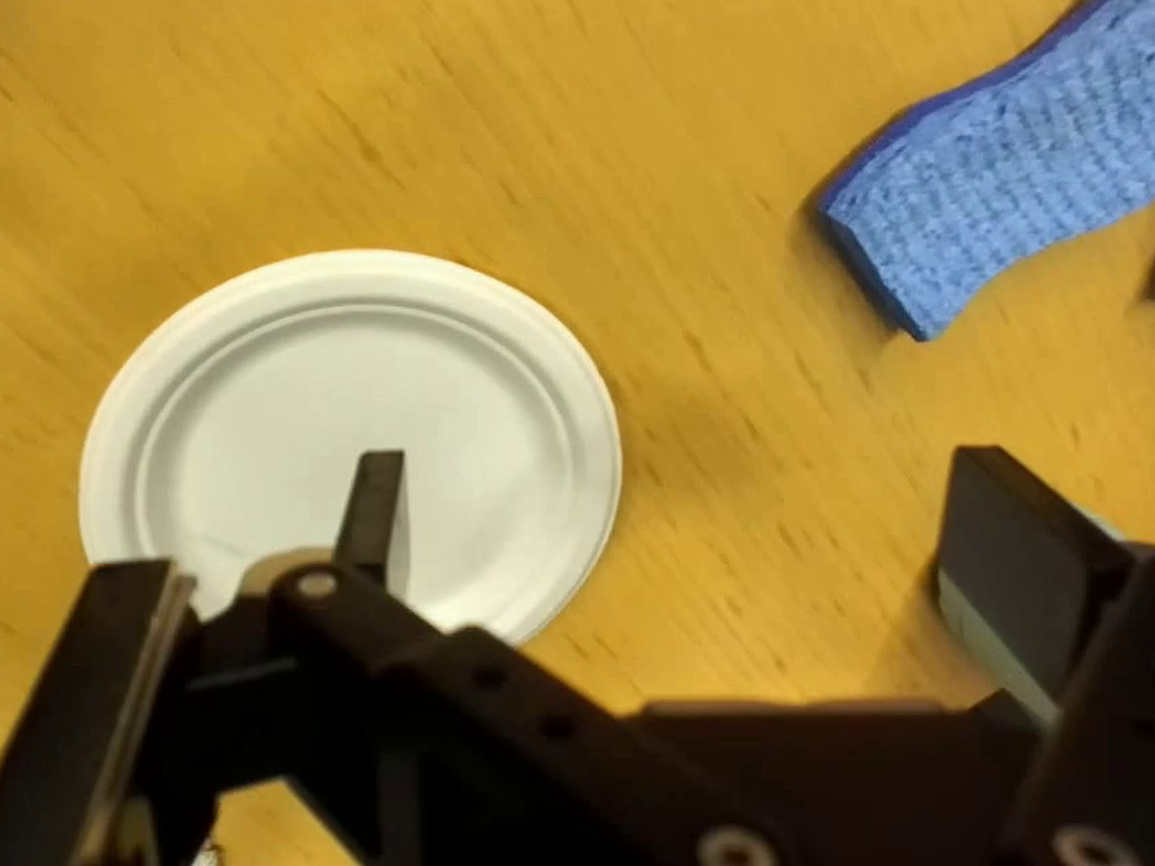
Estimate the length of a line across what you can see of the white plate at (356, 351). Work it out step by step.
Actual size ≈ 16.6 cm
Edge pixels: (95, 416), (619, 460)
Size in pixels = √((619 - 95)² + (460 - 416)²) = 526 px
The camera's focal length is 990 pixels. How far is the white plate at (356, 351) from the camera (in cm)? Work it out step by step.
Depth = focal length · actual size / size in pixels = 990 · 16.6 / 526 = 31.2 cm
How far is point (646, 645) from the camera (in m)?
0.389
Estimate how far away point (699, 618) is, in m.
0.387
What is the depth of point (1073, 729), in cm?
9.0
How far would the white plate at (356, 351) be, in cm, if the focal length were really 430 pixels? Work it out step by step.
Depth = focal length · actual size / size in pixels = 430 · 16.6 / 526 = 13.6 cm
